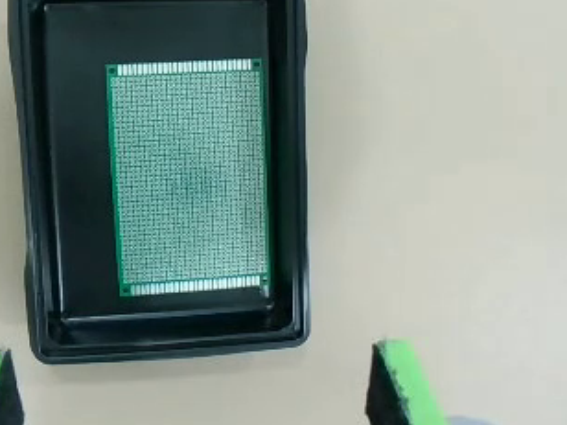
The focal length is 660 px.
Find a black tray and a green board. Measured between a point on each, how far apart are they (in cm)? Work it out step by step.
Black tray: pixel (85, 17), depth ≈ 32.4 cm
Green board: pixel (186, 122), depth ≈ 33.5 cm
Offset in the image plane ≈ 7.3 cm
Depth offset = 33.5 − 32.4 = 1.1 cm
Straight-line distance = √(offset in the image plane² + depth offset²) = √(7.3² + 1.1²) = 7.4 cm
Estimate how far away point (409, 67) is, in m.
0.352
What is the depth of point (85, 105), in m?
0.328
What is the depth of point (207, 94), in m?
0.335
